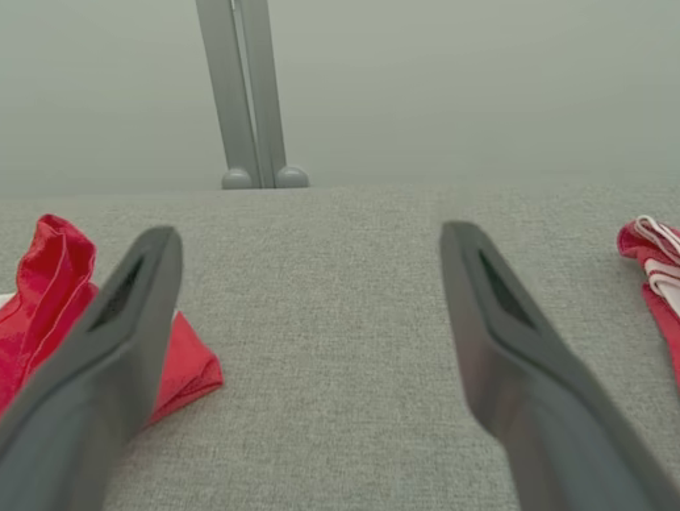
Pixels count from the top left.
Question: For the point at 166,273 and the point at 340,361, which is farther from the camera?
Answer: the point at 340,361

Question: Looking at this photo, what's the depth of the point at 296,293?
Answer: 36 cm

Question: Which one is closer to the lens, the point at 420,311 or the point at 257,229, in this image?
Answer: the point at 420,311

